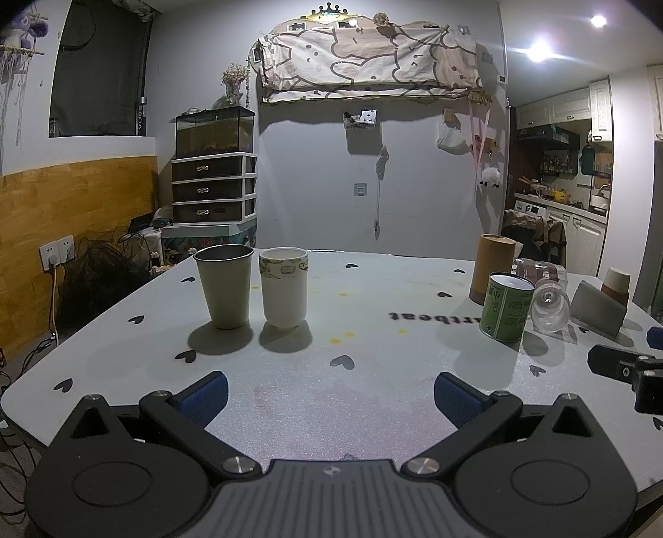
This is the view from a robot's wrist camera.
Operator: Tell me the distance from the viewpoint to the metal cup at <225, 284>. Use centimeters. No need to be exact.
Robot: 38 cm.
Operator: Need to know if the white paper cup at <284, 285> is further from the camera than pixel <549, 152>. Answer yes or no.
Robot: No.
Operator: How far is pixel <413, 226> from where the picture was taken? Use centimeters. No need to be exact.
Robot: 134 cm.
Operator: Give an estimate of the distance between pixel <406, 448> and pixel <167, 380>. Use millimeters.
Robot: 256 mm.
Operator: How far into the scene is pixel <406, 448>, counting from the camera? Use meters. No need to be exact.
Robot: 0.22 m.
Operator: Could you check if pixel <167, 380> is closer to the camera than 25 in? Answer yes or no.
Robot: Yes.
